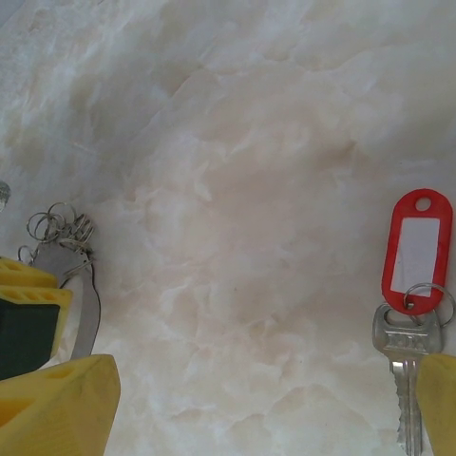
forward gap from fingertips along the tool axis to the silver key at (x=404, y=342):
0.04 m.
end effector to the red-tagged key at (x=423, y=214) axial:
0.06 m.
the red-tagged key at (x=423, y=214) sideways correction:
0.06 m right.
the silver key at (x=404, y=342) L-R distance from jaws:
0.05 m right.
